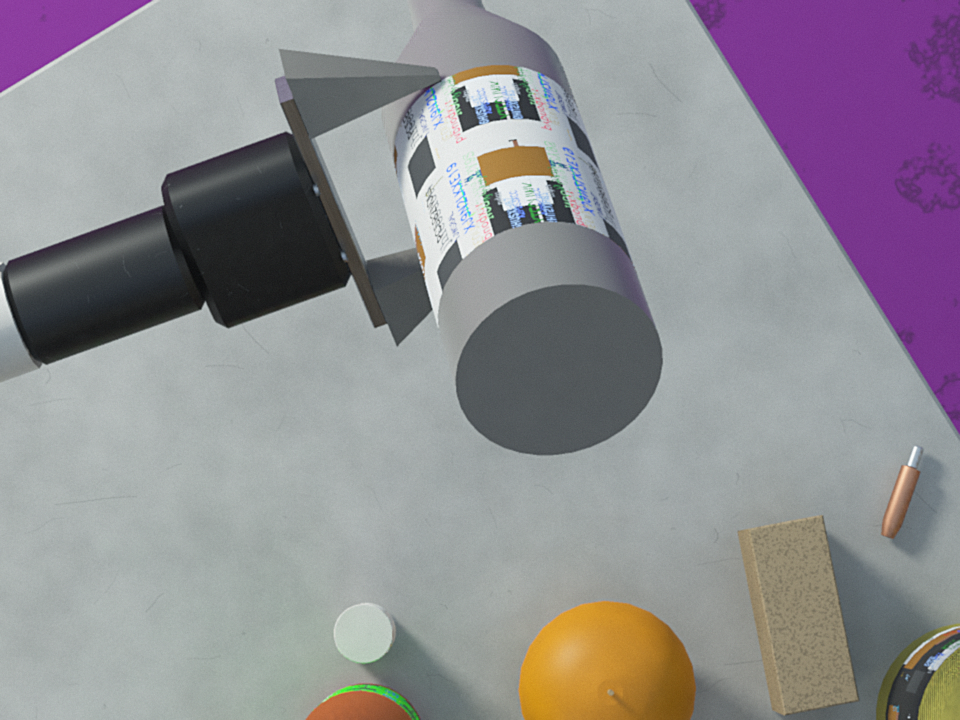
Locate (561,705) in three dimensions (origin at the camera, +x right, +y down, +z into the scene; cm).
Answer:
(3.7, 15.5, 160.5)

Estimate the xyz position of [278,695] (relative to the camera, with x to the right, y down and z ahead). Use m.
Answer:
(-0.094, 0.157, 1.675)

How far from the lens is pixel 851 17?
2.305 m

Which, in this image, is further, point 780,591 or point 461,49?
point 780,591

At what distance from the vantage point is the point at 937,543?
5.511ft

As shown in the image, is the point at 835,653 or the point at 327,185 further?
the point at 835,653

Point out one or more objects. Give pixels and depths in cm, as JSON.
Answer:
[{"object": "cylinder", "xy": [364, 633], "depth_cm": 161.6}]

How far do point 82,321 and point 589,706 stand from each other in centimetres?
33.7

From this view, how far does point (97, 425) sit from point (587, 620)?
0.831 feet

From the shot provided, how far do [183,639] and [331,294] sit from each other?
17.6cm

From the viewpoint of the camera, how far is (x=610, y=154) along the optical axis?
169.0cm

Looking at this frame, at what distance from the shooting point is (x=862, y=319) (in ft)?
5.531

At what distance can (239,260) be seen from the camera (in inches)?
54.95

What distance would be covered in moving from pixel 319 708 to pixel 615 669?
0.141 m

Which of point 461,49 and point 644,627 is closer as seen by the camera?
point 461,49

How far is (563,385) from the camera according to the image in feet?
4.228

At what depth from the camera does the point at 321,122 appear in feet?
4.503

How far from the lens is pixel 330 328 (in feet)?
5.528
